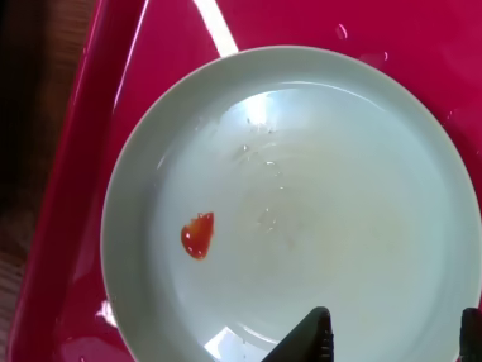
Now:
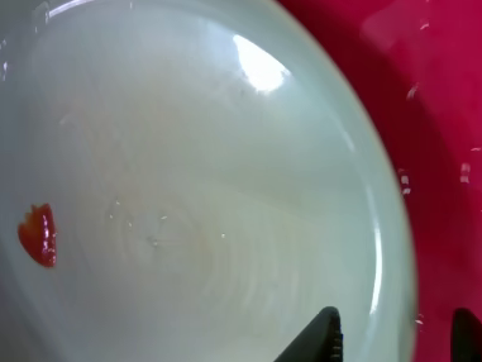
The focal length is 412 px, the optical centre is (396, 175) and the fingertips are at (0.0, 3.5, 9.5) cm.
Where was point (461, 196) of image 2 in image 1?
out of view
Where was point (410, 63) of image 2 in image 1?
[477, 139]
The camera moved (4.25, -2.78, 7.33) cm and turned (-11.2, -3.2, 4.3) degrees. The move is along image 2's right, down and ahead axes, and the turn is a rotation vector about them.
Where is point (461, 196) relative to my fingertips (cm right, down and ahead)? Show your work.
In image 1: out of view, so can't triangulate
Depth ≈ 11.8 cm
Right of the camera = (x − centre x) × depth / focal length = (461 − 396) × 11.8 / 412 = 1.9 cm
Down from the camera = (y − centre y) × depth / focal length = (196 − 175) × 11.8 / 412 = 0.6 cm
Offset = (right, down, depth) − fingertips = (1.9, 0.6, 11.8) − (0.0, 3.5, 9.5) = (1.9, -2.9, 2.3) cm
Between the fingers? no
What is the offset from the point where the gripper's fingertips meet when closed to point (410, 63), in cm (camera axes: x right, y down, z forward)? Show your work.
In image 1: (477, 139)
Lens distortion: small
Without the rotation = (477, 139) rotated by (11.2, 3.2, -4.3) degrees = (499, 47)
Parallax in x = 499 − 410 = 89 px
Pixels from centre = 499 − 396 = 103 px
Depth = (focal length × move right − pixels from centre × move ahead) / parallax = (412 × 4.25 − 103 × 7.33) / 89 = (1751 − 754.99) / 89 = 996.01 / 89 = 11.2 cm
Right of the camera = (x − centre x) × depth / focal length = (410 − 396) × 11.2 / 412 = 0.4 cm
Down from the camera = (y − centre y) × depth / focal length = (63 − 175) × 11.2 / 412 = -3.0 cm
Offset = (right, down, depth) − fingertips = (0.4, -3.0, 11.2) − (0.0, 3.5, 9.5) = (0.4, -6.5, 1.7) cm
Between the fingers? no
